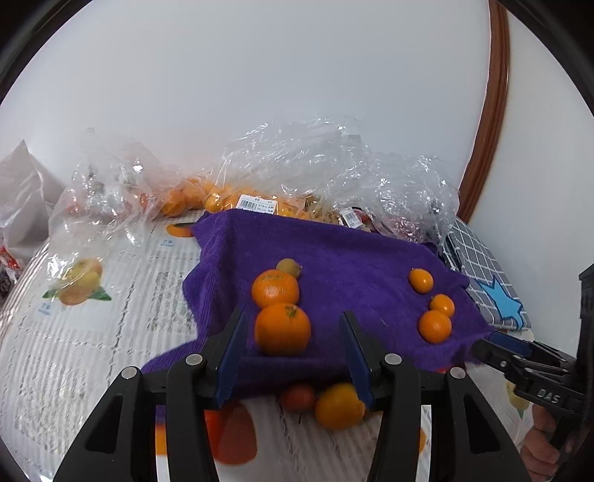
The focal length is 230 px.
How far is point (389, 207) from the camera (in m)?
0.395
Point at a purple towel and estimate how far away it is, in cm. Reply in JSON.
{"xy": [353, 270], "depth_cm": 29.2}
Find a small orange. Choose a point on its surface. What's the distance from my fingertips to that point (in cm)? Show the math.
Where the fingertips would meet: pixel (292, 316), depth: about 13.1 cm
Small orange: pixel (273, 287), depth: about 18.7 cm
Forward = object depth - fingertip depth = 18.7 - 13.1 = 5.6 cm
Right of the fingertips: about -1.6 cm
Down from the fingertips: about -1.0 cm
Total distance = sqrt(forward^2 + right^2 + down^2) = sqrt(5.6^2 + (-1.6)^2 + (-1.0)^2) = 5.9 cm
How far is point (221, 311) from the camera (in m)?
0.160
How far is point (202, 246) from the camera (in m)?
0.251
